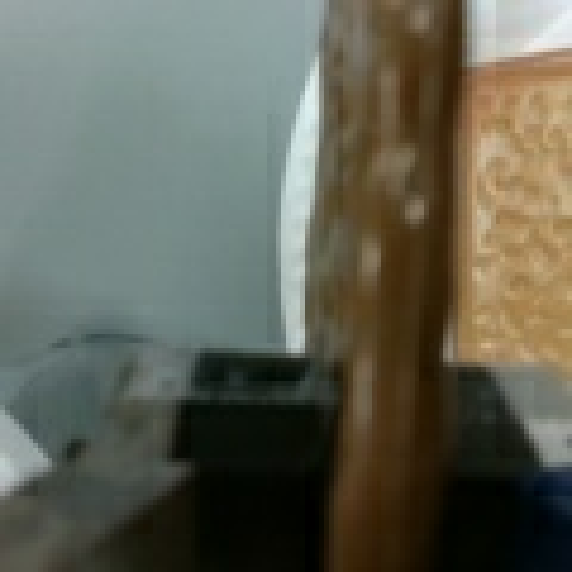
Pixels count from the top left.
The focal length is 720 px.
### Work out how far the textured toast near (517,216) is from the camera's viewpoint. Use cm. Number only.
17

### For the spot at (536,97) and the spot at (293,250), which is farther from the camera?
spot at (293,250)

### Estimate the camera's range to the spot at (131,159). Use cm. Number only.
27

